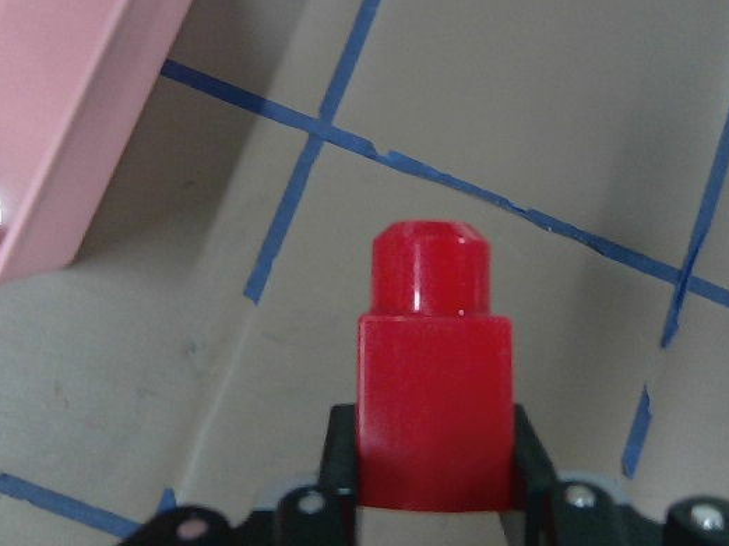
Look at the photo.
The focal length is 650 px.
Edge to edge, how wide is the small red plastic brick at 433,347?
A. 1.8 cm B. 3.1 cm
B
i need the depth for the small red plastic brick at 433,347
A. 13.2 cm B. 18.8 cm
A
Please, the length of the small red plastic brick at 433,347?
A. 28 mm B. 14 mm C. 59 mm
C
